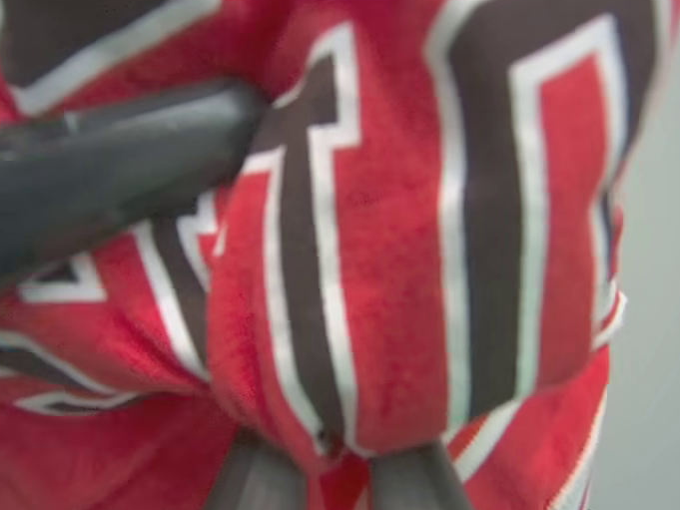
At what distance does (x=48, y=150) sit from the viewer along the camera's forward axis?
0.199 ft

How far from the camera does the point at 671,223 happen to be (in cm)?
49.3

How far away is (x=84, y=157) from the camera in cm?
6.2

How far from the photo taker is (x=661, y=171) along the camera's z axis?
485 mm

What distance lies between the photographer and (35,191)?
0.06 meters

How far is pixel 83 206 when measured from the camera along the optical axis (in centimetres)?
6.2

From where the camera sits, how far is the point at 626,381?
558 mm

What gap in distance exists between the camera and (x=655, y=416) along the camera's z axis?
551mm

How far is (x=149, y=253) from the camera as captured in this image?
2.71 inches
